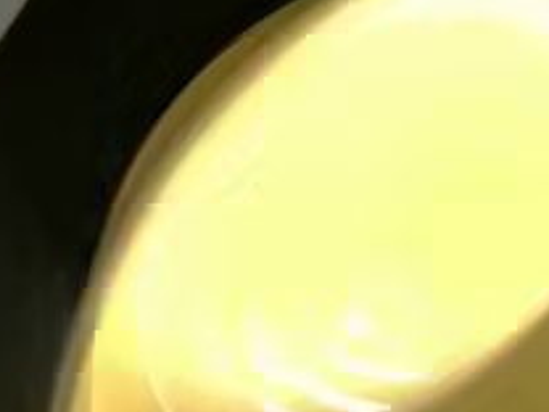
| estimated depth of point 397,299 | 14.1 centimeters |
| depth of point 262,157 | 12.5 centimeters |
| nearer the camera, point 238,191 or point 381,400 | Point 238,191 |
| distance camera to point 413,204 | 13.5 centimeters |
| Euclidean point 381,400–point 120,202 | 5.4 centimeters |
